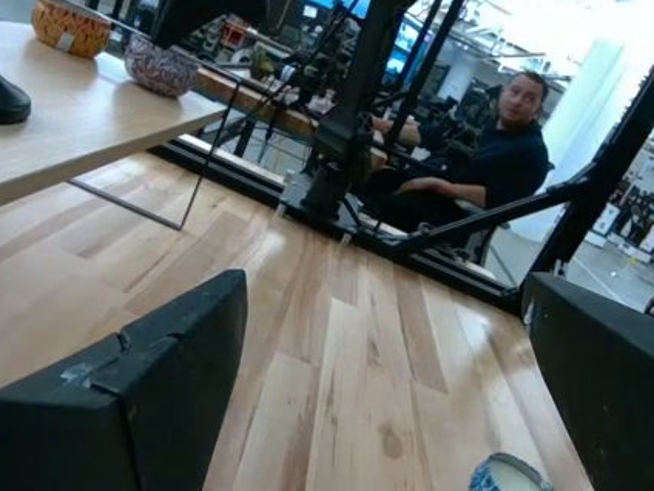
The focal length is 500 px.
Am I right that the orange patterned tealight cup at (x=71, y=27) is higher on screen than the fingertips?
Yes.
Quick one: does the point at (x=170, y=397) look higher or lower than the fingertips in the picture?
In the picture, the point at (x=170, y=397) appears lower than the fingertips.
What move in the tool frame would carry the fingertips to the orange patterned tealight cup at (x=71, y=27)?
Go 24.9 cm left, 6.4 cm up and 36.1 cm forward.
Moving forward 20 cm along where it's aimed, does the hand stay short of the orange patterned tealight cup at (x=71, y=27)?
yes
